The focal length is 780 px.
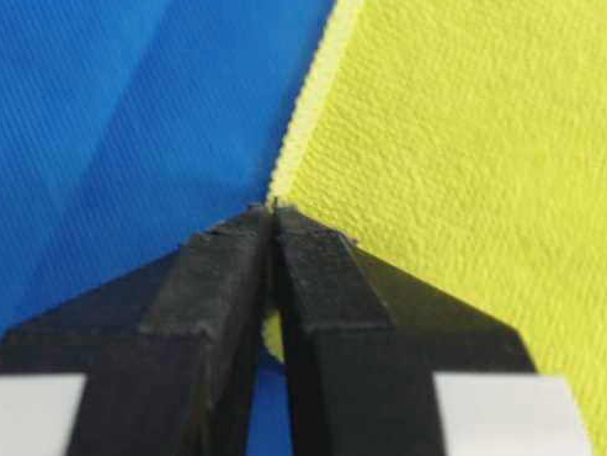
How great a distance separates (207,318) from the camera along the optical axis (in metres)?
0.088

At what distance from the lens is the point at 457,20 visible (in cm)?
16.9

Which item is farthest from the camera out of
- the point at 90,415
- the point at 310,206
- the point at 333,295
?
the point at 310,206

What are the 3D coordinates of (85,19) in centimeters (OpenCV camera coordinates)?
(-4.4, -4.3, 15.7)

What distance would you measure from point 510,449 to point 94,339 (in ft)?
0.141

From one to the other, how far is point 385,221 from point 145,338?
9.1 cm

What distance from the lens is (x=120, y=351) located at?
80 mm

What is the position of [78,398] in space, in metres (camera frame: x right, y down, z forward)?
(-0.021, 0.016, 0.072)

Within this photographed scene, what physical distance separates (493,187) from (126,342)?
10.6 cm

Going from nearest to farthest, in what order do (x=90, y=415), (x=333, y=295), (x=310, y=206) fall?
(x=90, y=415), (x=333, y=295), (x=310, y=206)

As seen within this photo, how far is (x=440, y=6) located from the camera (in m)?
0.169

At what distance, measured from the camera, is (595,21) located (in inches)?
6.76

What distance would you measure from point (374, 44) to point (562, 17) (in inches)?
1.64

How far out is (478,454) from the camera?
2.66 inches

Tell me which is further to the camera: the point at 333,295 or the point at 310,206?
the point at 310,206

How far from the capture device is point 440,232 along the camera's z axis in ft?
0.546

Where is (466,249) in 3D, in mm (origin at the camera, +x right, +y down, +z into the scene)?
(34, 4, 167)

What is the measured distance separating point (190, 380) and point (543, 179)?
114mm

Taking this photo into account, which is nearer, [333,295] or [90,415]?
[90,415]

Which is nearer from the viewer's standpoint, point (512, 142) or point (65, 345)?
point (65, 345)

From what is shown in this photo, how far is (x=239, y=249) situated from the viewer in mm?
121

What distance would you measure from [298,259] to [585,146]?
0.082m

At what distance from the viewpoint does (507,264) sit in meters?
0.167
